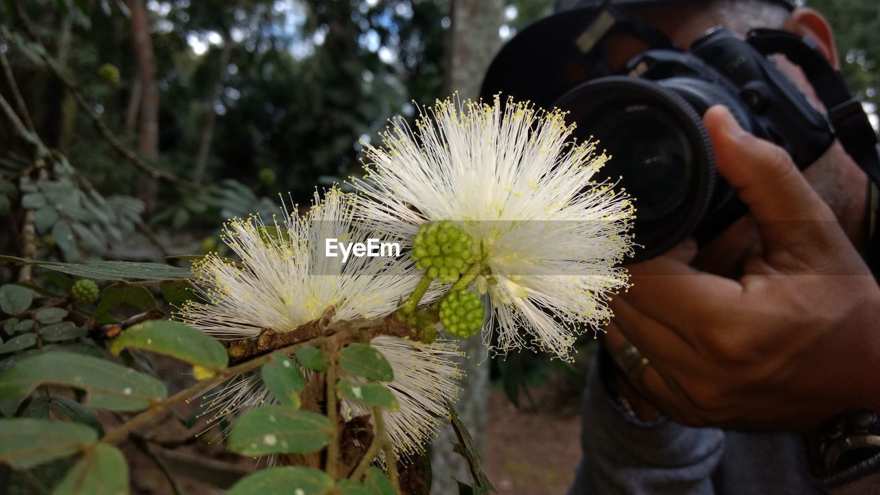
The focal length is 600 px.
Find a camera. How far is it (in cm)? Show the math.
Position in the image: (679, 133)
Opposite edges: (600, 172), (795, 88)
Size in the image = sqrt((795 - 600)**2 + (172 - 88)**2) = 212 px
Physical size ~ 9.6 cm
Depth = focal length * physical size / size in the image = 600 * 9.6 / 212 = 27.2 cm
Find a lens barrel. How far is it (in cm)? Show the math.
Position in the image: (650, 153)
Opposite edges: (608, 78), (694, 229)
Size in the image = sqrt((694 - 608)**2 + (229 - 78)**2) = 174 px
Physical size ~ 7.4 cm
Depth = focal length * physical size / size in the image = 600 * 7.4 / 174 = 25.5 cm
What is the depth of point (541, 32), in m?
0.332
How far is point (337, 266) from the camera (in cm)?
18.7
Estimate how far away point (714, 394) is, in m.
0.262
